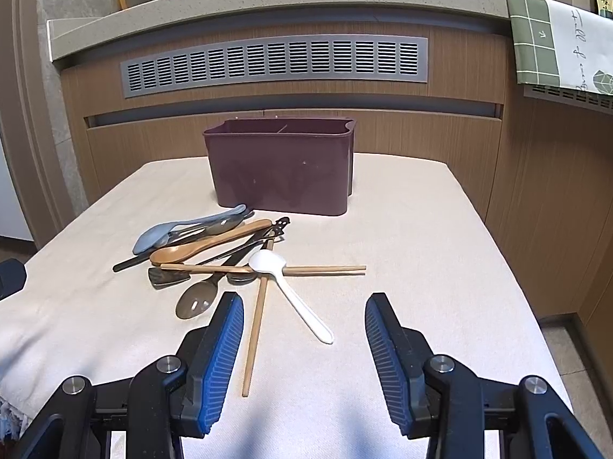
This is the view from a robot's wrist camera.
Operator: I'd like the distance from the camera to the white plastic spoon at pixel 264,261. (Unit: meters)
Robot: Around 0.313 m
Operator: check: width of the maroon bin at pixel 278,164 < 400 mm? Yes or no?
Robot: Yes
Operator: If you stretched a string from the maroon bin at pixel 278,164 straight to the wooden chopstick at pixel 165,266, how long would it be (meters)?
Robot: Around 0.176 m
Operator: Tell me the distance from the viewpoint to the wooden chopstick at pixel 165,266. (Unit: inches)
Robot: Around 12.5 in
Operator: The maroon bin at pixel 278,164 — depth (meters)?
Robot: Around 0.392 m
